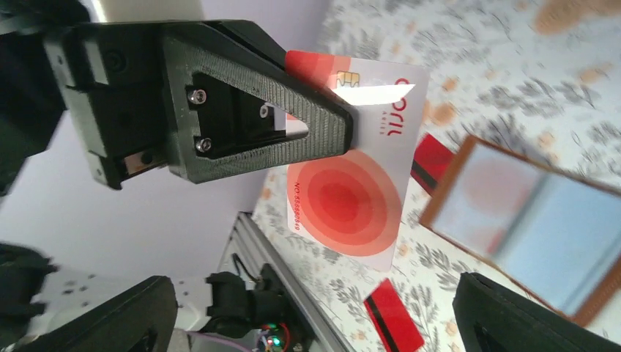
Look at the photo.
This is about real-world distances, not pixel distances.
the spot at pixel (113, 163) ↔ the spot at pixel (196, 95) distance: 4.6 centimeters
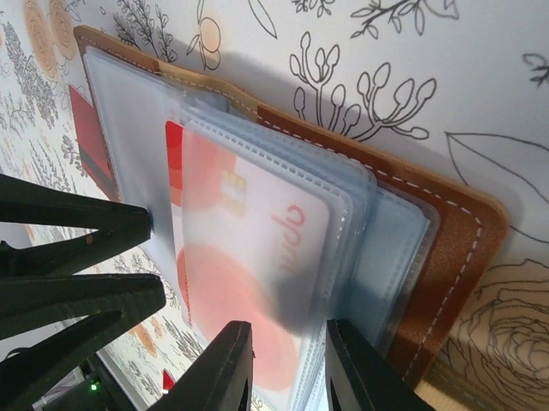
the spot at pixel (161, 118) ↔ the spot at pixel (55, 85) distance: 14.3 centimeters
